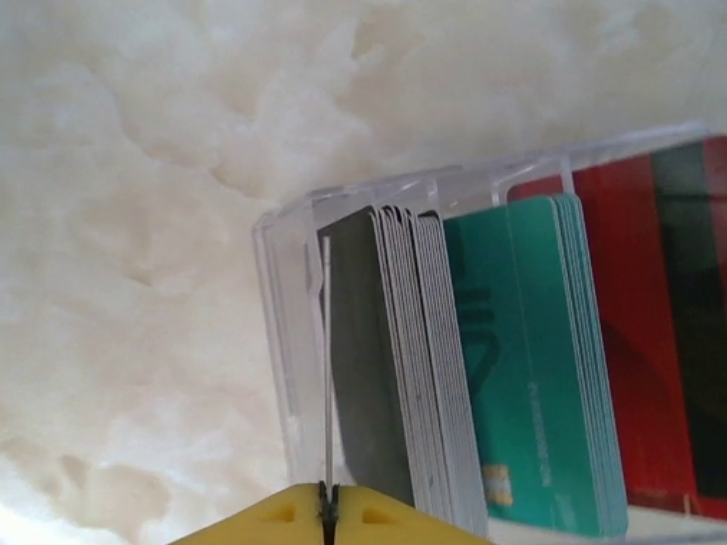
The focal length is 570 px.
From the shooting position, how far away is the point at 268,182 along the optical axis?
19.6 cm

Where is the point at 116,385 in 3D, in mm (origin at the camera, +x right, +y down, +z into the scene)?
(-85, 39, 186)

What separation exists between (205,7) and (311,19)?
3.7 cm

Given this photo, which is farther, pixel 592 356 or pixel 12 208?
pixel 12 208

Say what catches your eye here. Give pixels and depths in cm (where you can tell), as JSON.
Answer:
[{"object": "red cards", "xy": [687, 340], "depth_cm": 13.8}, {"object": "dark grey cards", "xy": [372, 354], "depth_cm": 14.3}, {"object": "clear tray", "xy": [283, 340]}, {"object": "teal cards", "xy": [529, 369], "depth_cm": 14.7}]

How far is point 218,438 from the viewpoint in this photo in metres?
0.19

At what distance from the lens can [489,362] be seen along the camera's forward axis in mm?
154

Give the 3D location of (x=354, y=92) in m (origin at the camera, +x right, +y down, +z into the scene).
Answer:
(-0.003, -0.063, 0.200)

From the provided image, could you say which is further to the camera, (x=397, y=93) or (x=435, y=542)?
(x=397, y=93)

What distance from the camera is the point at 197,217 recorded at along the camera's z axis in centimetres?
19.3

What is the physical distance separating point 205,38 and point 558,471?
17.7cm

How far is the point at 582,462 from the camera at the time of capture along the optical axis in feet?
0.46

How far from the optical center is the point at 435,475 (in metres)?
0.14

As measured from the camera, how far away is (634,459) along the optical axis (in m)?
0.15

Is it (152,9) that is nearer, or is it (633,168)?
(633,168)

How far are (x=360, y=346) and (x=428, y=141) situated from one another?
0.09m

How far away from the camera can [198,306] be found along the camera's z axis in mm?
191

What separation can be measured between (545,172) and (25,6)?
191 millimetres
